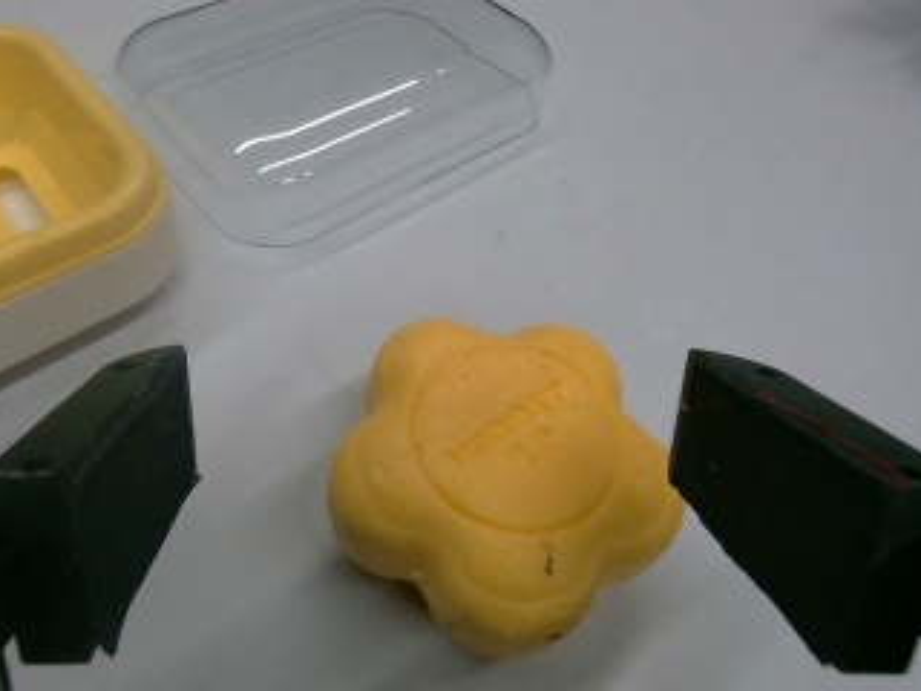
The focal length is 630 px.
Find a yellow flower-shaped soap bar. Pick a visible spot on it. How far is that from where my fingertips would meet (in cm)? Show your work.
Where the fingertips would meet: pixel (424, 387), depth ≈ 11.4 cm
Yellow flower-shaped soap bar: pixel (505, 502), depth ≈ 10.3 cm
Ahead = object depth - fingertip depth = 10.3 - 11.4 = -1.1 cm
Right of the fingertips ≈ 1.2 cm
Down from the fingertips ≈ 1.8 cm
Distance = sqrt(ahead^2 + right^2 + down^2) = sqrt((-1.1)^2 + 1.2^2 + 1.8^2) = 2.4 cm
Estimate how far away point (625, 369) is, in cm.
16.2
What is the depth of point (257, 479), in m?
0.139
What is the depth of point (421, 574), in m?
0.106
